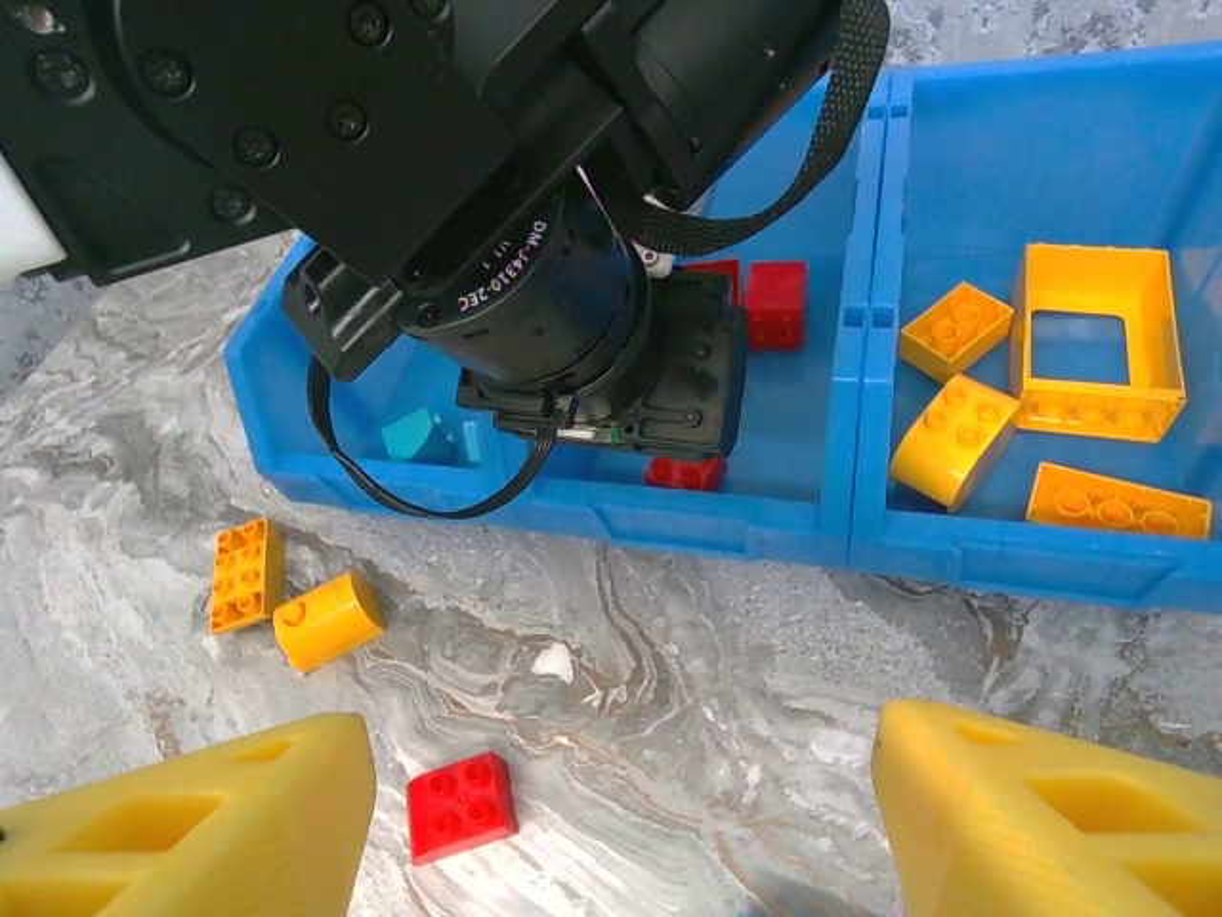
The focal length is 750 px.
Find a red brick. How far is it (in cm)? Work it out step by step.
Pixel: (461, 803)
Opposite edges: (409, 824), (510, 790)
Span in the image = √((510 − 409)² + (824 − 790)²) = 107 px
True span ≈ 4.5 cm
Depth = focal length × true span ÷ span in the image = 750 × 4.5 ÷ 107 = 31.5 cm
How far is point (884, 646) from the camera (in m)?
0.325
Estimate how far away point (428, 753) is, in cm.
34.6
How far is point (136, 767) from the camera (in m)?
0.377
